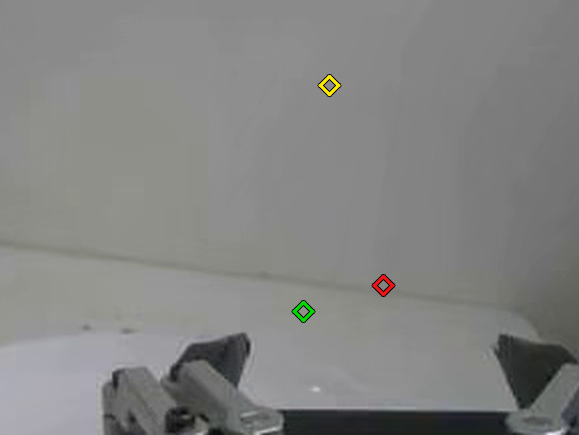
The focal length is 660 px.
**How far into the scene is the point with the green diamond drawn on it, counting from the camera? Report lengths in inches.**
22.7 inches.

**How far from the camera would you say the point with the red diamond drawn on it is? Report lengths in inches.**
25.0 inches.

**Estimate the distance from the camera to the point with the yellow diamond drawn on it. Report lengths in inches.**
23.3 inches.

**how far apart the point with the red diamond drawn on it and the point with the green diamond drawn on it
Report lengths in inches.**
3.9 inches.

